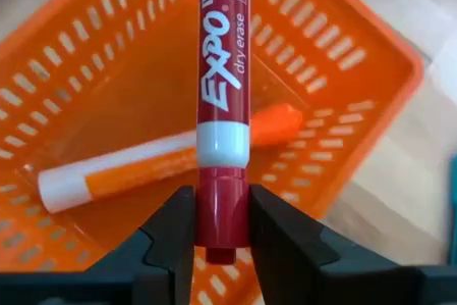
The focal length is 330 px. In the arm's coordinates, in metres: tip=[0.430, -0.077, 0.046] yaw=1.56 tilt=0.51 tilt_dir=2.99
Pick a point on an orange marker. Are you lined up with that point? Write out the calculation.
Orange marker: pixel (167, 158)
Where the gripper would land: (226, 201)
Gap right in the picture ≈ -0.019 m
Gap up in the picture ≈ 0.018 m
Picture right, in the arm's axes = (cos(yaw), sin(yaw)) = (cos(1.56), sin(1.56)) = (0.011, 1.000)
Picture up, in the arm's axes = (-sin(yaw), cos(yaw)) = (-1.000, 0.011)
Move = gap right * picture right + gap up * picture up = -0.019 * (0.011, 1.000) + 0.018 * (-1.000, 0.011) = (-0.018, -0.019) m
New position = tip + move = (0.430, -0.077) + (-0.018, -0.019) = (0.412, -0.096) m
Length of the move = sqrt((-0.018)^2 + (-0.019)^2) = 0.026 m
Lined up (within 0.02 m)? 0.026 >= 0.02, so no
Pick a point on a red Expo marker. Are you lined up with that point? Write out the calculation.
Red Expo marker: pixel (222, 117)
Where the gripper would land: (226, 201)
Gap right in the picture ≈ -0.002 m
Gap up in the picture ≈ 0.025 m
Picture right, in the arm's axes = (cos(yaw), sin(yaw)) = (cos(1.56), sin(1.56)) = (0.011, 1.000)
Picture up, in the arm's axes = (-sin(yaw), cos(yaw)) = (-1.000, 0.011)
Move = gap right * picture right + gap up * picture up = -0.002 * (0.011, 1.000) + 0.025 * (-1.000, 0.011) = (-0.025, -0.002) m
New position = tip + move = (0.430, -0.077) + (-0.025, -0.002) = (0.405, -0.079) m
Length of the move = sqrt((-0.025)^2 + (-0.002)^2) = 0.025 m
Lined up (within 0.02 m)? 0.025 >= 0.02, so no
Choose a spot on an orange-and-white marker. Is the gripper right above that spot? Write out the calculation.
Orange-and-white marker: pixel (147, 163)
Where the gripper would land: (226, 201)
Gap right in the picture ≈ -0.028 m
Gap up in the picture ≈ 0.015 m
Picture right, in the arm's axes = (cos(yaw), sin(yaw)) = (cos(1.56), sin(1.56)) = (0.011, 1.000)
Picture up, in the arm's axes = (-sin(yaw), cos(yaw)) = (-1.000, 0.011)
Move = gap right * picture right + gap up * picture up = -0.028 * (0.011, 1.000) + 0.015 * (-1.000, 0.011) = (-0.015, -0.028) m
New position = tip + move = (0.430, -0.077) + (-0.015, -0.028) = (0.415, -0.105) m
Length of the move = sqrt((-0.015)^2 + (-0.028)^2) = 0.032 m
Lined up (within 0.02 m)? 0.032 >= 0.02, so no
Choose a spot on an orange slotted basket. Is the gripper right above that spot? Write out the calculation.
Orange slotted basket: pixel (24, 87)
Where the gripper would land: (226, 201)
Gap right in the picture ≈ -0.072 m
Gap up in the picture ≈ 0.041 m
Picture right, in the arm's axes = (cos(yaw), sin(yaw)) = (cos(1.56), sin(1.56)) = (0.011, 1.000)
Picture up, in the arm's axes = (-sin(yaw), cos(yaw)) = (-1.000, 0.011)
Move = gap right * picture right + gap up * picture up = -0.072 * (0.011, 1.000) + 0.041 * (-1.000, 0.011) = (-0.042, -0.072) m
New position = tip + move = (0.430, -0.077) + (-0.042, -0.072) = (0.388, -0.149) m
Length of the move = sqrt((-0.042)^2 + (-0.072)^2) = 0.083 m
Lined up (within 0.02 m)? 0.083 >= 0.02, so no
